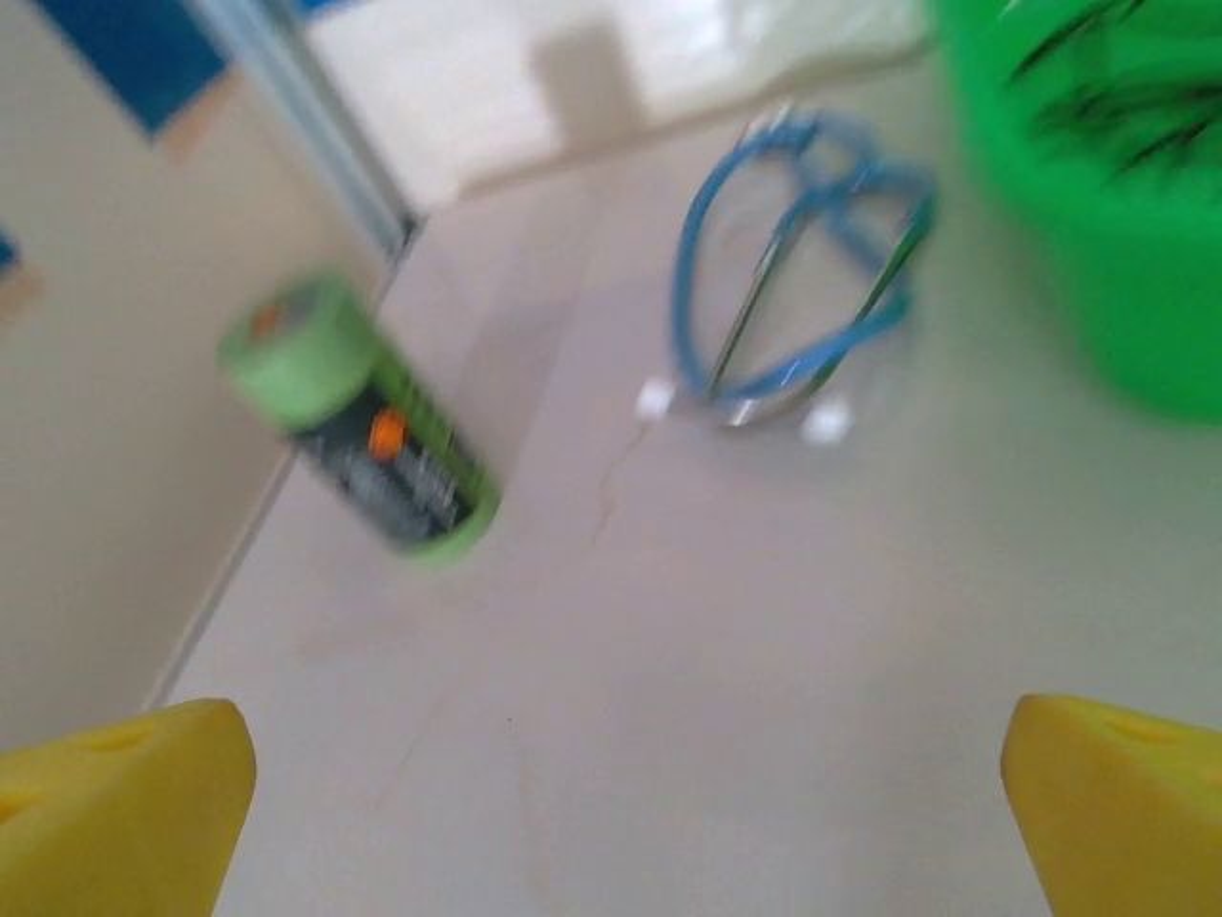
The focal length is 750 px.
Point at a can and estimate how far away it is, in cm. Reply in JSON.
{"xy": [363, 430], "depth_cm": 24.6}
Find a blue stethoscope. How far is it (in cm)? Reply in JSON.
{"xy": [686, 287], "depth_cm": 34.4}
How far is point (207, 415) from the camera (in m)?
0.422
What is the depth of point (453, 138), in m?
0.539
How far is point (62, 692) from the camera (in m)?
0.330
